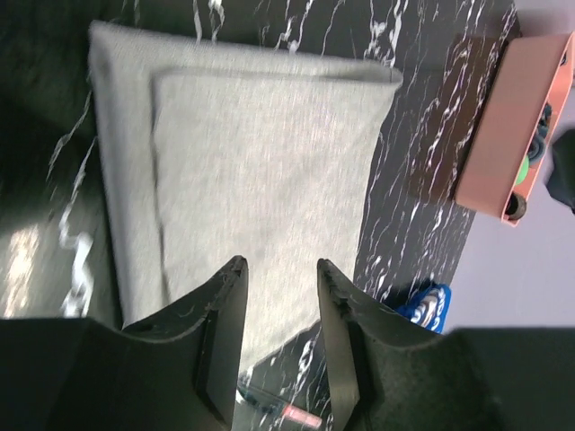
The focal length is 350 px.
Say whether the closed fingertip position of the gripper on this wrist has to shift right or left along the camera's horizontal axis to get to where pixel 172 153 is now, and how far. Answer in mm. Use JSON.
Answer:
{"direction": "left", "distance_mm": 57}

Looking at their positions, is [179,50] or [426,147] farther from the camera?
[426,147]

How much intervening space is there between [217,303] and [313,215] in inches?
8.66

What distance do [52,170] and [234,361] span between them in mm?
115

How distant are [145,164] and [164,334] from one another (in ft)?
0.398

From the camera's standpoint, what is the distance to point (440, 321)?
27.30 inches

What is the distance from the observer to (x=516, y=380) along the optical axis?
0.031 meters

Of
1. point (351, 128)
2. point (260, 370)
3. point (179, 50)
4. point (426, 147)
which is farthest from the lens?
point (426, 147)

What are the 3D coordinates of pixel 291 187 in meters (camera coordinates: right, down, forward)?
(0.002, -0.024, 0.267)

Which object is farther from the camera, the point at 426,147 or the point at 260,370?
the point at 426,147

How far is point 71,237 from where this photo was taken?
166 mm

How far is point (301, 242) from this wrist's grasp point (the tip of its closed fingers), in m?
0.156

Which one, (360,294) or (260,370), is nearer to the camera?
(360,294)

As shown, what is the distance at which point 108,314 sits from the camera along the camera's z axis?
19.3 centimetres

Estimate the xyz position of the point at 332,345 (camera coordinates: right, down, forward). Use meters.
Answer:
(0.013, 0.037, 0.102)

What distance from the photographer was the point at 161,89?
160mm

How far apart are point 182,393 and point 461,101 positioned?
550 millimetres

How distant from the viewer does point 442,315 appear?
693 millimetres

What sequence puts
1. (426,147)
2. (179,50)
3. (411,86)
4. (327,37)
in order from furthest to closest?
(426,147) > (411,86) > (327,37) > (179,50)

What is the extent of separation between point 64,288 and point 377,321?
6.31 inches

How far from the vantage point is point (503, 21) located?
53.0 cm

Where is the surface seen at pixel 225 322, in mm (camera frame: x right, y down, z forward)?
(-17, 28, 95)

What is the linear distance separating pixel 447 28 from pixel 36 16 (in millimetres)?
408

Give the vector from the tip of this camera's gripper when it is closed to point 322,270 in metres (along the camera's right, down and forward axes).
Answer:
(0.014, 0.000, -0.021)

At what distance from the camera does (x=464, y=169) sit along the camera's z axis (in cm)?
60.1

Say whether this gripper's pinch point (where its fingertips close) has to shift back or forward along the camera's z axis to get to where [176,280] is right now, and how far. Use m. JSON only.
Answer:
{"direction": "forward", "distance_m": 0.058}

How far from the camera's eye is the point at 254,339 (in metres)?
0.298
